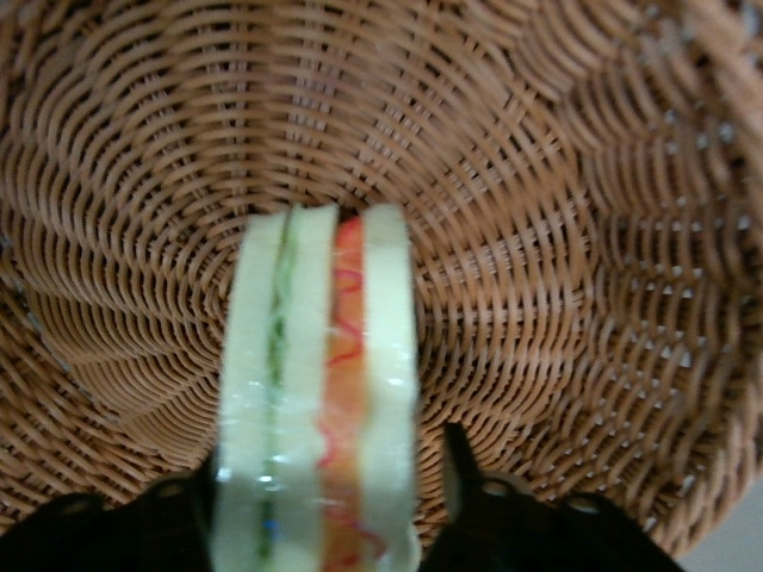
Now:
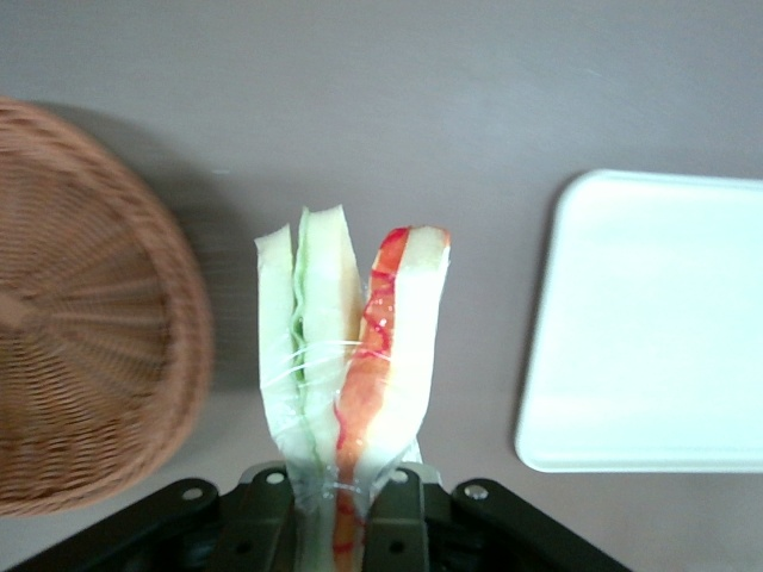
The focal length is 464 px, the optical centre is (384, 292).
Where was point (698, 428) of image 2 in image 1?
out of view
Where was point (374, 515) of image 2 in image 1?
on the gripper
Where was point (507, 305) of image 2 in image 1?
out of view
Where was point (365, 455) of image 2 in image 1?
moved
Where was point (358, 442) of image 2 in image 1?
moved
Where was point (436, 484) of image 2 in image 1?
on the gripper
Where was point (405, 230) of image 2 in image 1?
moved
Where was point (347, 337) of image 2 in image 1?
moved
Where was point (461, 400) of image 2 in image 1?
out of view
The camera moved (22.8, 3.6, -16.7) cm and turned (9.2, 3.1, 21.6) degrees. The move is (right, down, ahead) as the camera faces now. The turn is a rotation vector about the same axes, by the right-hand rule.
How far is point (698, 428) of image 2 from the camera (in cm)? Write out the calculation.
Match in image 1: out of view, so can't triangulate
Depth ≈ 42.5 cm
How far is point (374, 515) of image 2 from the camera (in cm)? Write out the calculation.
Match in image 1: it moves with the camera, so can't triangulate
Depth ≈ 9.7 cm
